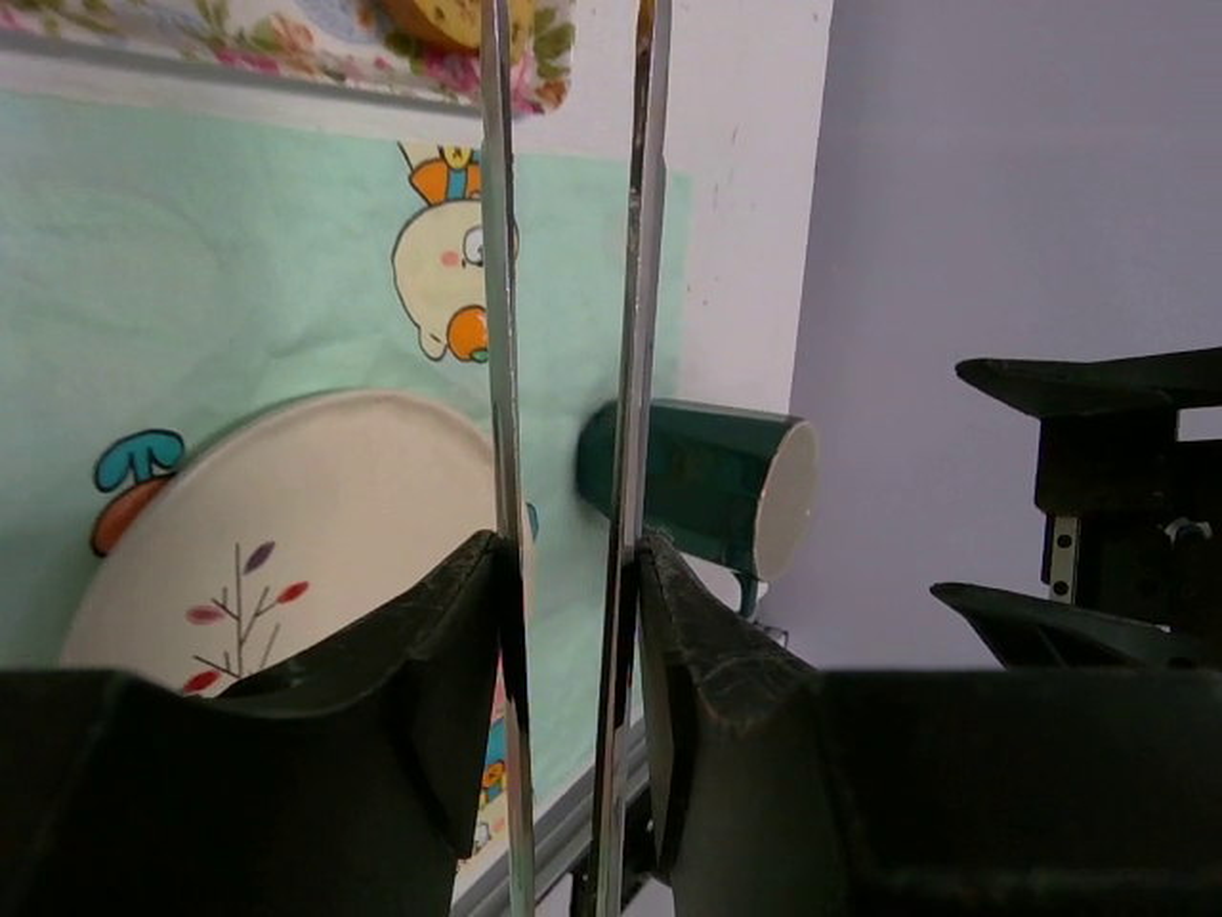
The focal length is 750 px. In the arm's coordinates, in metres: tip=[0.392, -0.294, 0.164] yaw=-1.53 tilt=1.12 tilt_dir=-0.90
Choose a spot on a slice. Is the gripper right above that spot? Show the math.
Slice: at (443, 29)
Spot straight below the gripper: (167, 442)
Error right in the image ~ 0.114 m
Error up in the image ~ 0.125 m
Image right, in the arm's axes = (cos(yaw), sin(yaw)) = (cos(-1.53), sin(-1.53)) = (0.041, -0.999)
Image up, in the arm's axes = (-sin(yaw), cos(yaw)) = (0.999, 0.041)
Move = error right * image right + error up * image up = 0.114 * (0.041, -0.999) + 0.125 * (0.999, 0.041) = (0.130, -0.109) m
Target = tip + move = (0.392, -0.294) + (0.130, -0.109) = (0.522, -0.403) m
Length of the move = sqrt(0.130**2 + (-0.109)**2) = 0.170 m
Lined up (within 0.02 m)? 0.170 >= 0.02, so no
